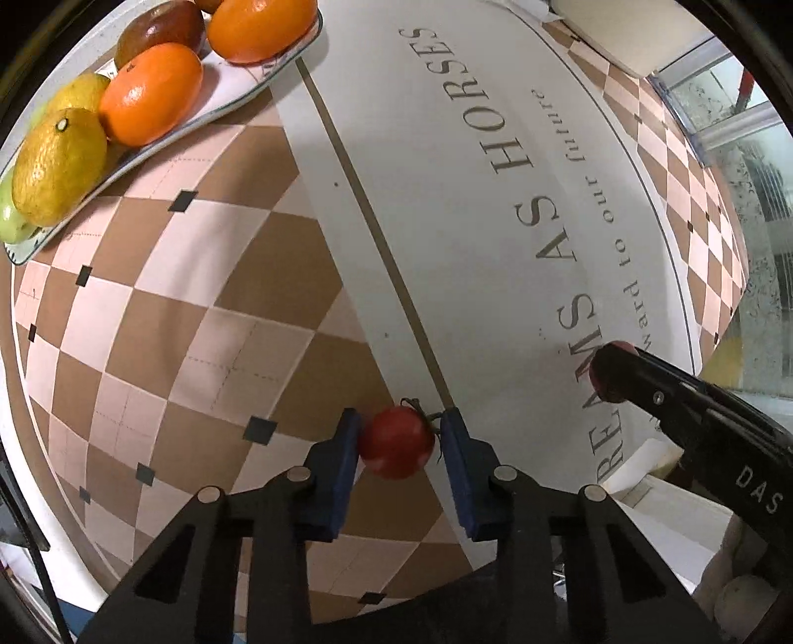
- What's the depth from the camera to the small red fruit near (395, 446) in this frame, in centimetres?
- Maybe 10.5 centimetres.
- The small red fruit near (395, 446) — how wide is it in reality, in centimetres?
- Best guess: 2.9 centimetres.
